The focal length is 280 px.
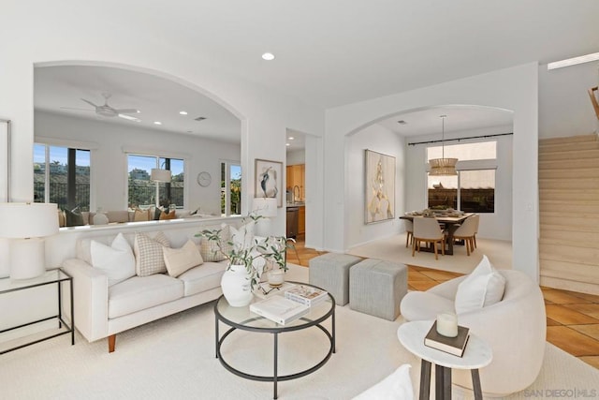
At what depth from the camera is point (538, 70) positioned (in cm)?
408

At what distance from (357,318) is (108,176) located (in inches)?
262

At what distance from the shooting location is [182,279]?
2.73 meters

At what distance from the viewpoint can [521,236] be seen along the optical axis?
3896mm

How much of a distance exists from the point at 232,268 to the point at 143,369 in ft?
3.04

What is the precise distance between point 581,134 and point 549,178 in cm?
179

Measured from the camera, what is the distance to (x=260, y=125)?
182 inches

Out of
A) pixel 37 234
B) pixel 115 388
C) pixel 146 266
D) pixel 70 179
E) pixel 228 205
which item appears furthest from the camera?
pixel 228 205

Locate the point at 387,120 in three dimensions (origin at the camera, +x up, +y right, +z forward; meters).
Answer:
(1.93, 2.14, 6.91)

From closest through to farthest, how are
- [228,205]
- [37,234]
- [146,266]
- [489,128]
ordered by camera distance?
[37,234] → [146,266] → [489,128] → [228,205]

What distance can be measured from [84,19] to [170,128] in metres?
4.89

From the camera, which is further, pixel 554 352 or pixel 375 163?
pixel 375 163

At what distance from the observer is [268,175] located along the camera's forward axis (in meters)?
4.76

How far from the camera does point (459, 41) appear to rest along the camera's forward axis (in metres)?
3.29

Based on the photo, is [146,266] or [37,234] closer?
[37,234]

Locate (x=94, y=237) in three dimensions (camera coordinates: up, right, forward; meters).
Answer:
(-0.37, -2.04, 2.84)

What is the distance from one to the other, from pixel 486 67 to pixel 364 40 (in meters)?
1.97

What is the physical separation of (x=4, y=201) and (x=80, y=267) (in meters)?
0.81

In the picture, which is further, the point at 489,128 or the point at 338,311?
the point at 489,128

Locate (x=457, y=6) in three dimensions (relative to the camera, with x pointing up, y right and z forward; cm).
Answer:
(181, 147, 266)

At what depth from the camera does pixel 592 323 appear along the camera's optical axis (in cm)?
275

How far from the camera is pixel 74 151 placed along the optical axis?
632 cm

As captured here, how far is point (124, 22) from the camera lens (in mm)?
2934
